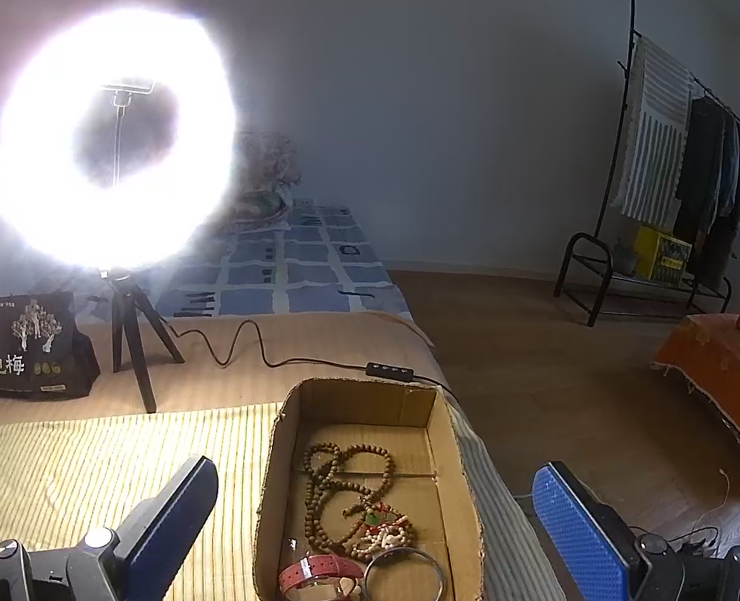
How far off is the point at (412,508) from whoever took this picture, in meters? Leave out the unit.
0.339
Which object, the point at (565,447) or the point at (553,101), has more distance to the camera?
point at (553,101)
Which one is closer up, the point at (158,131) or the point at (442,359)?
point at (158,131)
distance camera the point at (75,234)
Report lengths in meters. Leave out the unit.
0.348
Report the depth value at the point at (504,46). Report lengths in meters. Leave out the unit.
1.477
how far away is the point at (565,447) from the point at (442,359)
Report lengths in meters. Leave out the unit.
0.488
